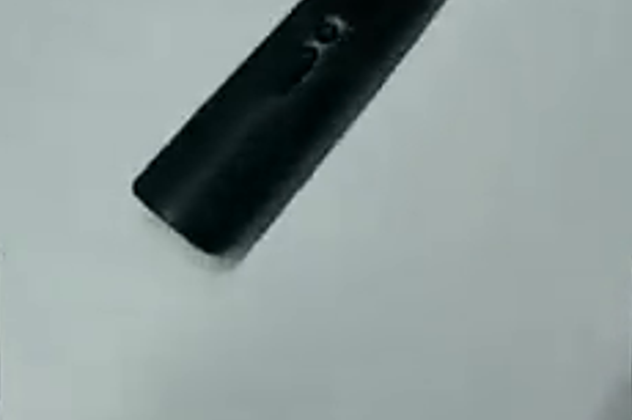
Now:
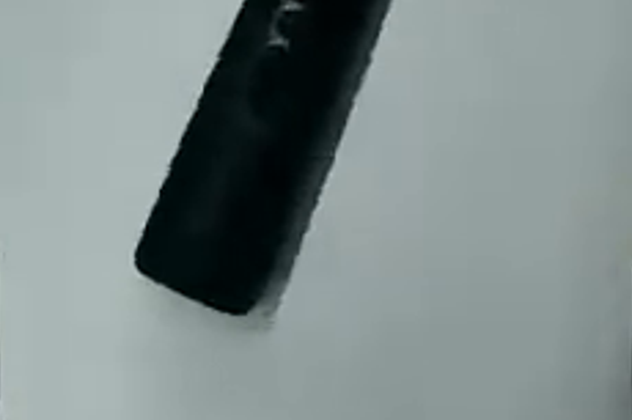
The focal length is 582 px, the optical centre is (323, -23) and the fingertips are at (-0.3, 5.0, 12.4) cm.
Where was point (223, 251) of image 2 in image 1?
[216, 198]
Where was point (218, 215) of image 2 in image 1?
[219, 169]
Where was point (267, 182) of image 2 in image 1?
[271, 153]
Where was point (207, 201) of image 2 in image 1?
[212, 156]
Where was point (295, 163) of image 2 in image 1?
[298, 146]
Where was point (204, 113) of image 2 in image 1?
[230, 89]
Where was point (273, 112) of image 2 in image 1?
[292, 100]
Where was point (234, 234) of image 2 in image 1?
[229, 188]
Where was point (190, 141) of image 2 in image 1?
[212, 107]
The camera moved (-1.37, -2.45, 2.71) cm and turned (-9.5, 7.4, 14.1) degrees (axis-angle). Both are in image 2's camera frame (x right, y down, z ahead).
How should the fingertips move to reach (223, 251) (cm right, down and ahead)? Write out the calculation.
Same point in image 1: (216, 198)
Lens distortion: noticeable, but triangulation still works here
With the camera's turn undone = (216, 198) rotated by (9.5, -7.4, -14.1) degrees = (189, 126)
Disparity in y = 126 - 251 = -125 px
Pixels from centre = 126 - (-23) = 149 px
Depth = (focal length * move down - pixels from centre * move ahead) / disparity = (582 * (-2.45) - 149 * 2.71) / (-125) = (-1425.9 - 403.79) / (-125) = -1829.69 / (-125) = 14.6 cm
Right of the camera ~ -2.7 cm
Down from the camera ~ 7.5 cm
From the fingertips = (right, down, depth) - fingertips = (-2.7, 7.5, 14.6) - (-0.3, 5.0, 12.4) = (-2.4, 2.5, 2.2) cm
Is that point where the fingertips would close? no
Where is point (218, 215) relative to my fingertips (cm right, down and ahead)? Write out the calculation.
Same point in image 1: (219, 169)
Lens distortion: noticeable, but triangulation still works here
With the camera's turn undone = (219, 169) rotated by (9.5, -7.4, -14.1) degrees = (184, 99)
Disparity in y = 99 - 215 = -116 px
Pixels from centre = 99 - (-23) = 122 px
Depth = (focal length * move down - pixels from centre * move ahead) / disparity = (582 * (-2.45) - 122 * 2.71) / (-116) = (-1425.9 - 330.62) / (-116) = -1756.52 / (-116) = 15.1 cm
Right of the camera ~ -2.9 cm
Down from the camera ~ 6.7 cm
From the fingertips = (right, down, depth) - fingertips = (-2.9, 6.7, 15.1) - (-0.3, 5.0, 12.4) = (-2.6, 1.7, 2.7) cm
Is that point where the fingertips would close? no
